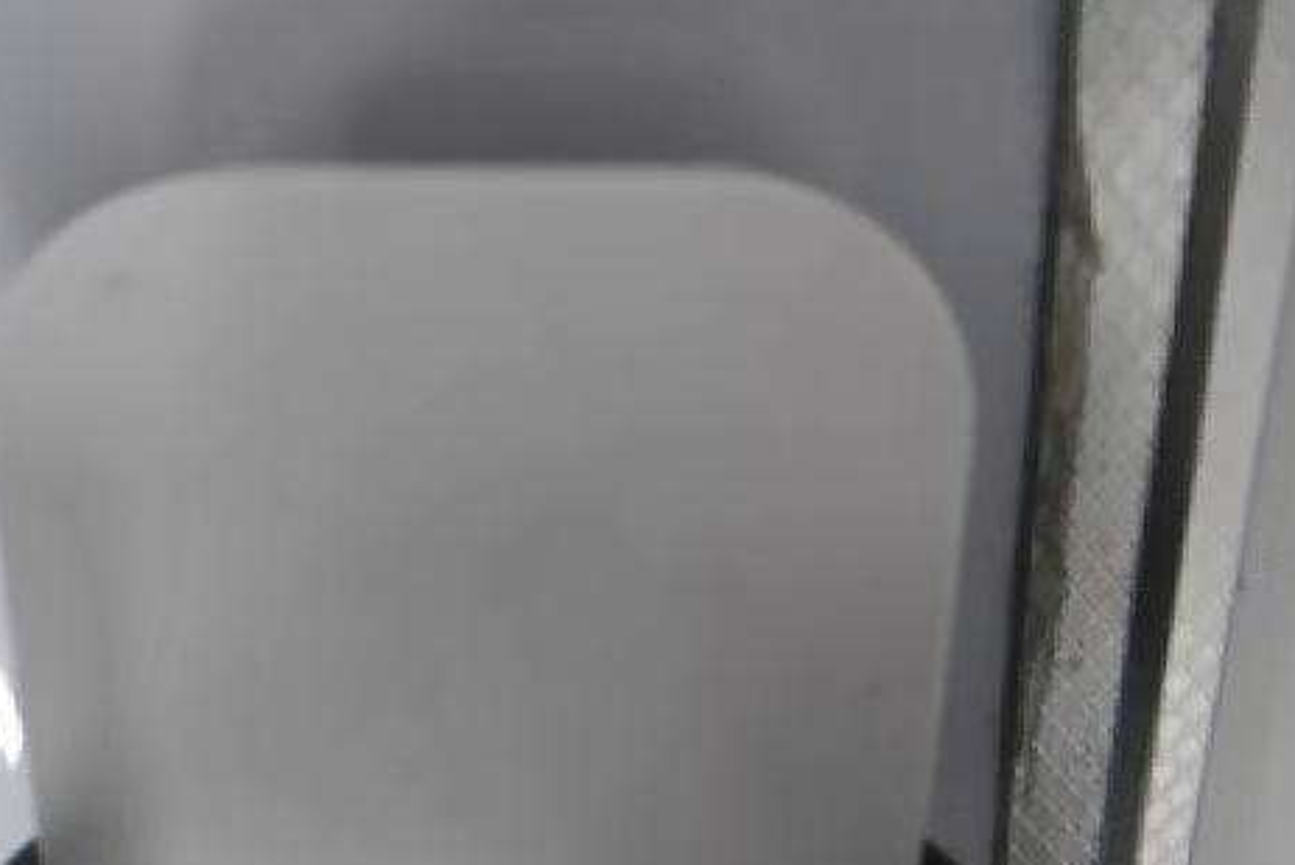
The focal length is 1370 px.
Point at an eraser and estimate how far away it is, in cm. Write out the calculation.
Pixel: (479, 746)
Edge pixels: (29, 750), (935, 750)
Size in the image = 935 − 29 = 906 px
Actual size ≈ 6.0 cm
Depth = focal length × actual size ÷ size in the image = 1370 × 6.0 ÷ 906 = 9.1 cm
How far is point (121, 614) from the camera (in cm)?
8.7
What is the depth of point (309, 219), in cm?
7.7
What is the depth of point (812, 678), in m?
0.087
